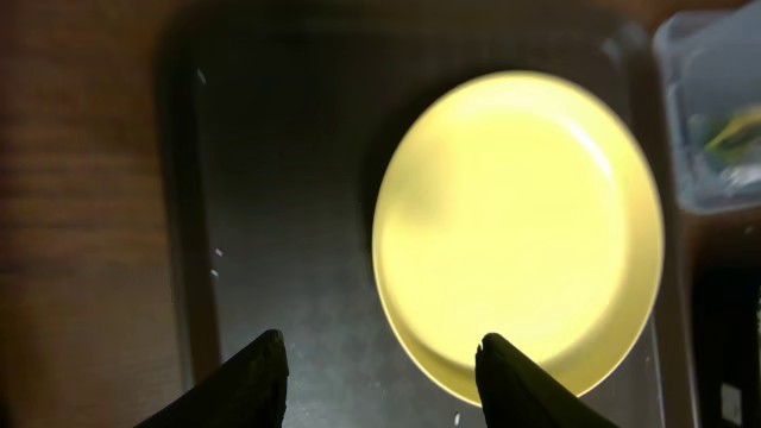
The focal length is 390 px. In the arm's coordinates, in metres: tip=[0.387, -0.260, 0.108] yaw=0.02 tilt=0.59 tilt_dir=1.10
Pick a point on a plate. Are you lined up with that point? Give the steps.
Plate: pixel (519, 219)
Spot straight below the gripper: (317, 291)
Offset right in the picture ≈ 0.119 m
Offset up in the picture ≈ 0.041 m
Picture right, in the arm's axes = (cos(yaw), sin(yaw)) = (cos(0.02), sin(0.02)) = (1.000, 0.020)
Picture up, in the arm's axes = (-sin(yaw), cos(yaw)) = (-0.020, 1.000)
Move = offset right * picture right + offset up * picture up = 0.119 * (1.000, 0.020) + 0.041 * (-0.020, 1.000) = (0.118, 0.043) m
Goal = tip + move = (0.387, -0.260) + (0.118, 0.043) = (0.505, -0.217) m
Length of the move = sqrt(0.118^2 + 0.043^2) = 0.126 m
Lined up (within 0.02 m)? 0.126 >= 0.02, so no
